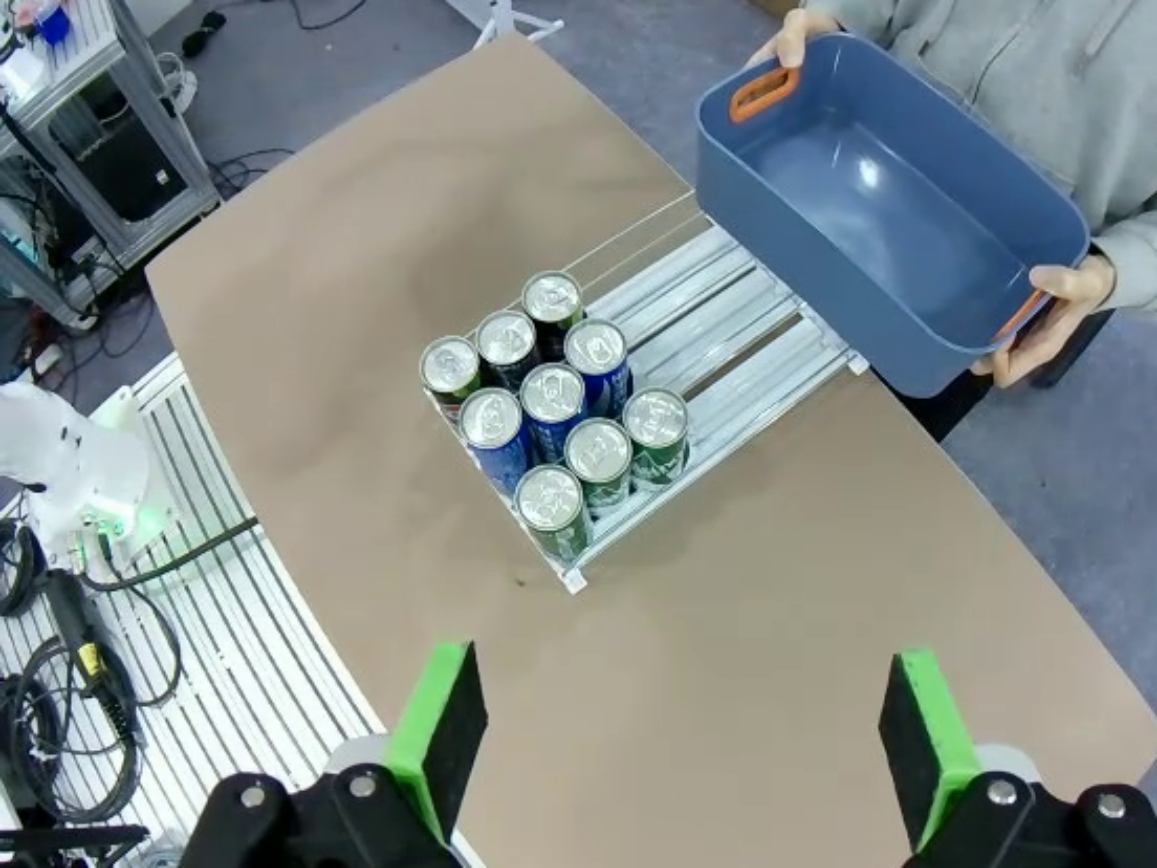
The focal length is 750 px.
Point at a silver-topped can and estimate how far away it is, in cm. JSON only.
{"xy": [552, 388], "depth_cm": 59.1}
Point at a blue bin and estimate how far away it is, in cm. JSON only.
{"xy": [860, 183], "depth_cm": 61.6}
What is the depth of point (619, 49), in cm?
202.1
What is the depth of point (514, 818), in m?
0.617
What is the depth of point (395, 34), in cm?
204.0
